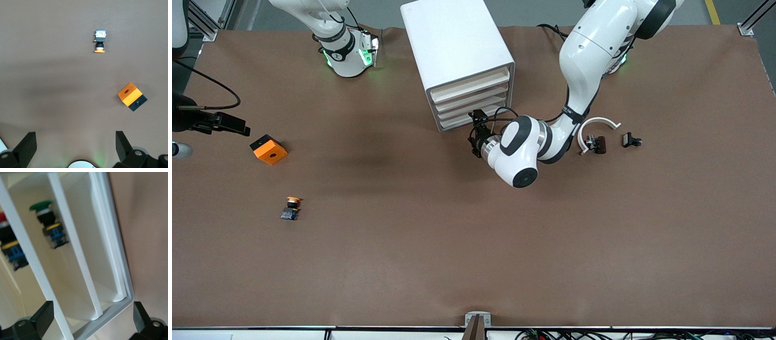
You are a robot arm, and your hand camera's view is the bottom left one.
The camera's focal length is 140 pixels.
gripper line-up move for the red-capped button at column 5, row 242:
0.12 meters left, 0.08 meters up
